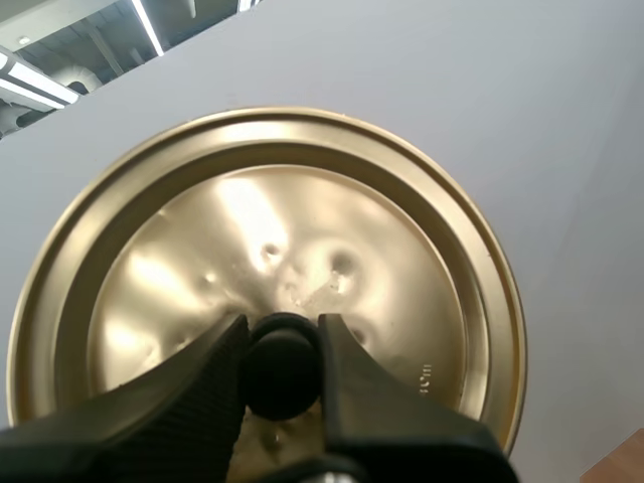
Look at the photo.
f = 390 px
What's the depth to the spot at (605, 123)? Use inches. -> approximately 19.6 inches
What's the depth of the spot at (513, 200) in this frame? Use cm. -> approximately 48.1 centimeters
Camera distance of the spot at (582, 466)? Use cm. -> approximately 59.7 centimeters
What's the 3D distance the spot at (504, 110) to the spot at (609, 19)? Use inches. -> approximately 7.0 inches
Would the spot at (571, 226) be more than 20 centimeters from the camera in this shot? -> yes
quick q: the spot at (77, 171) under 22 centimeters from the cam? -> no
